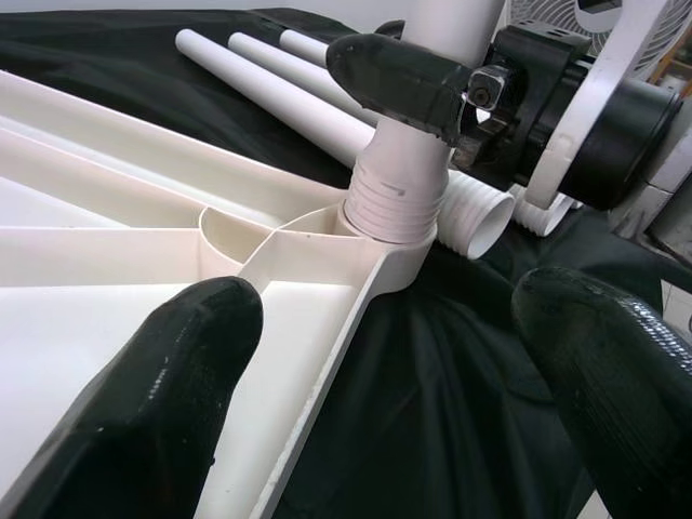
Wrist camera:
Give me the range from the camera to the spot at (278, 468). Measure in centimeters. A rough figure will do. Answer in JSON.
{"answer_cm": 14}
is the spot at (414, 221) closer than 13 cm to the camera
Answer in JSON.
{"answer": false}
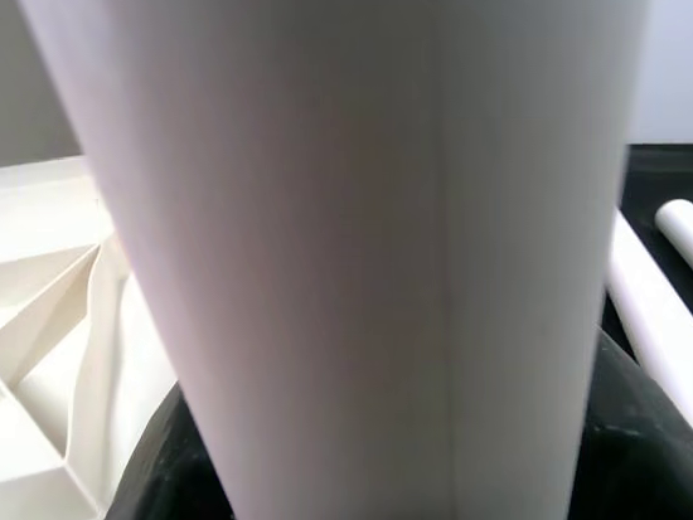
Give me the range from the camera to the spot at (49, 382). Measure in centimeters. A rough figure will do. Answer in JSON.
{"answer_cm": 23}
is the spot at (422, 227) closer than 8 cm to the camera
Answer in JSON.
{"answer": true}
